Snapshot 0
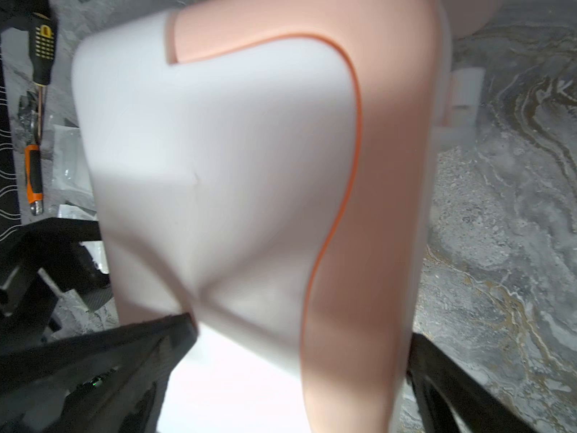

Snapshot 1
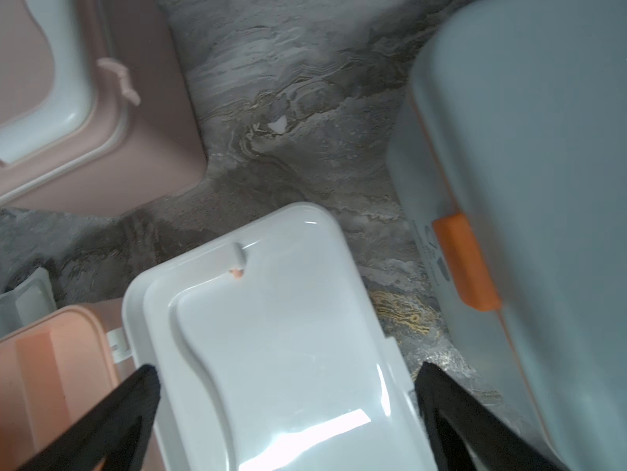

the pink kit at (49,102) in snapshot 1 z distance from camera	14.8 centimeters.
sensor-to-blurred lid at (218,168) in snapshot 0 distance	7.7 centimeters.
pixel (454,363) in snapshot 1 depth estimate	26.3 centimeters.
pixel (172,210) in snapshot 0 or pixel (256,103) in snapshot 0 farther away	Pixel (172,210) in snapshot 0.
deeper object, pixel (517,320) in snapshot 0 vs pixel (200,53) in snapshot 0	Pixel (517,320) in snapshot 0.
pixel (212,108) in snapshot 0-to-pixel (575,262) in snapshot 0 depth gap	11.1 centimeters.
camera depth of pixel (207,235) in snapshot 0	8.6 centimeters.
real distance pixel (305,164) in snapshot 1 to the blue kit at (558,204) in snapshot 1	21.1 centimeters.
